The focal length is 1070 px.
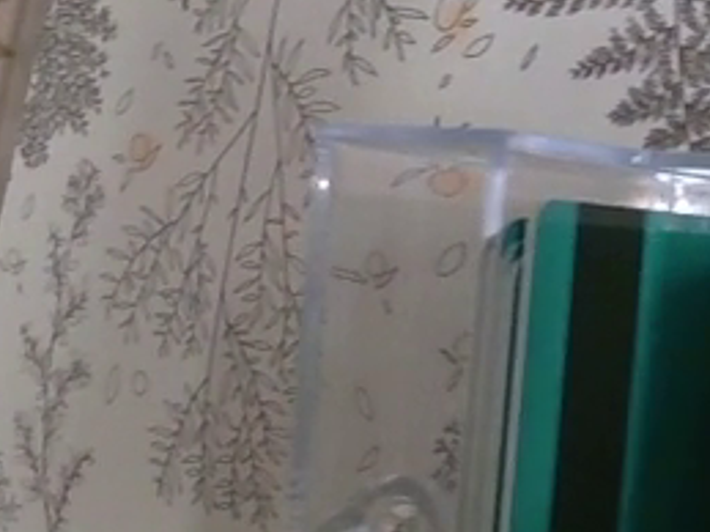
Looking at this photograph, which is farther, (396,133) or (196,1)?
(196,1)

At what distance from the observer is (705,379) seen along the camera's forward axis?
0.11 m

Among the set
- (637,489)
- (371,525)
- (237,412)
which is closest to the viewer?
(637,489)

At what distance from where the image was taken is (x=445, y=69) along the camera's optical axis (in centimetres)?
22.6

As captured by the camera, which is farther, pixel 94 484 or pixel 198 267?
pixel 94 484

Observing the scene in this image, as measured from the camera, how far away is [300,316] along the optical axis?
24.9cm

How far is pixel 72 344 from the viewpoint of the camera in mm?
301

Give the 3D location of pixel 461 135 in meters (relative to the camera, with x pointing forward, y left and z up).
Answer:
(0.223, -0.022, 0.027)

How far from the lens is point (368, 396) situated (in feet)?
0.78

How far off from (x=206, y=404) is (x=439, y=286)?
75 millimetres

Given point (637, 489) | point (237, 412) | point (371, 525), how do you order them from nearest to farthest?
point (637, 489), point (371, 525), point (237, 412)

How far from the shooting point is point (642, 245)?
11.0 cm

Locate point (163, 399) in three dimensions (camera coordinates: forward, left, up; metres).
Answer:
(0.278, 0.050, -0.035)

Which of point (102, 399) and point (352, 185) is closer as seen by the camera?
point (352, 185)

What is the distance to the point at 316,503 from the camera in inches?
9.70

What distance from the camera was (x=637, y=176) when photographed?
0.20 meters

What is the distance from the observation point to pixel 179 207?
0.27 meters

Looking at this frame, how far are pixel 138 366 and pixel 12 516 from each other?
0.07 m

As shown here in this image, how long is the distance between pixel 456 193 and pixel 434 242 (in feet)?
0.04

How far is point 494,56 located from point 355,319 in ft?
0.21

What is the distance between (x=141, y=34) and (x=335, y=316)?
100 millimetres

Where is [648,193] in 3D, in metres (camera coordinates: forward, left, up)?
(0.197, -0.053, 0.013)
